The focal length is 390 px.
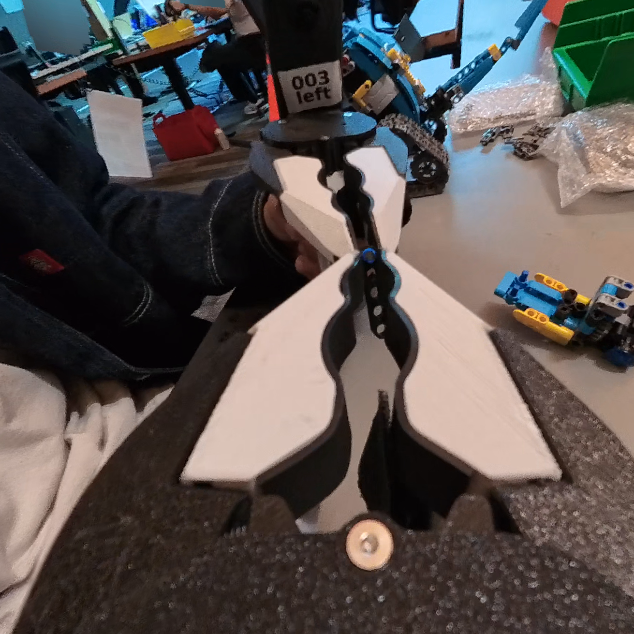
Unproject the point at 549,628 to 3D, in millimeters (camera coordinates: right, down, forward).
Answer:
(27, 35, 43)

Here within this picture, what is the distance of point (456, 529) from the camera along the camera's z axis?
0.056 metres

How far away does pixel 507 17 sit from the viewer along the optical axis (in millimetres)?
859

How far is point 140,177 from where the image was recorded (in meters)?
2.486

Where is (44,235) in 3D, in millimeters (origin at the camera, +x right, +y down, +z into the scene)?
(-205, -65, 333)

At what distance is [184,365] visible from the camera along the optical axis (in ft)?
1.414

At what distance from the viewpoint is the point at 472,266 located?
0.320 metres

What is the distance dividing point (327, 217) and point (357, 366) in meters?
0.145

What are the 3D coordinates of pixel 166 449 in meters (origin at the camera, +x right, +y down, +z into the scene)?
(-0.025, 0.023, 0.074)

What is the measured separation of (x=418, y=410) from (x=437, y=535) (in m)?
0.024

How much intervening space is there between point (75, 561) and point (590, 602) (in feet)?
0.220

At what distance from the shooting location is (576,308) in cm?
23.1

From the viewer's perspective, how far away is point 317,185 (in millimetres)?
194

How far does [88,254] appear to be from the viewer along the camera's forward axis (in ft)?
1.157

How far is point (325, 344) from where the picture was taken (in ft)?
0.303

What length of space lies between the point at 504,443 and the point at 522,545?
0.019 metres
